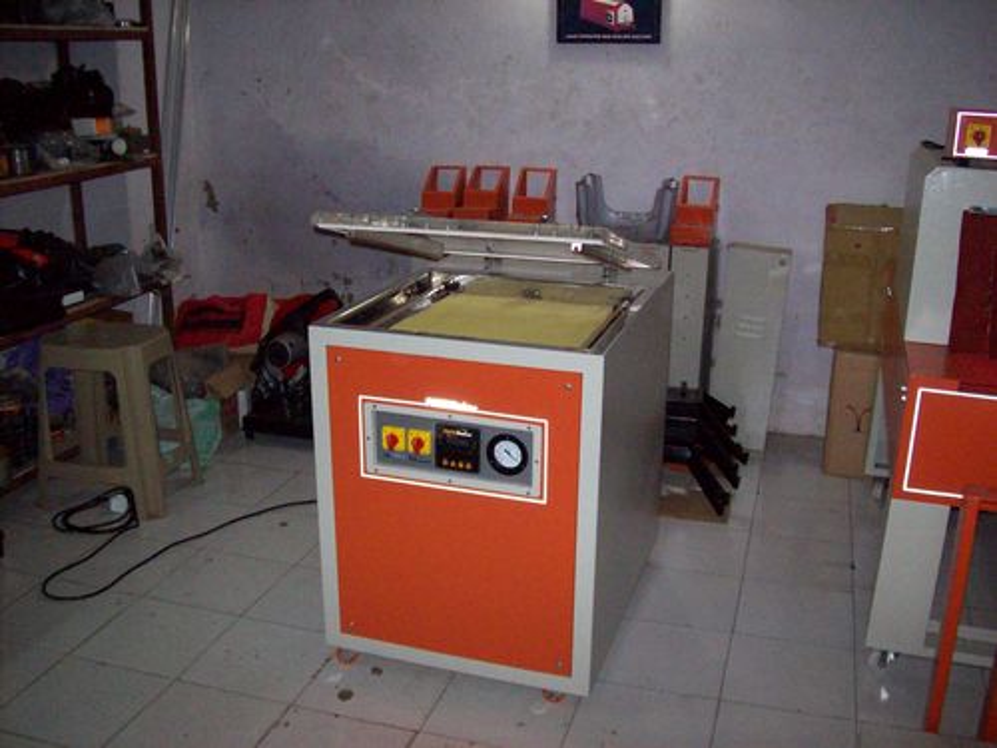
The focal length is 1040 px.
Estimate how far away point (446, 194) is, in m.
3.554
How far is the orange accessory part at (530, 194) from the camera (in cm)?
352.7
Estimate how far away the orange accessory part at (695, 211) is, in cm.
337.5
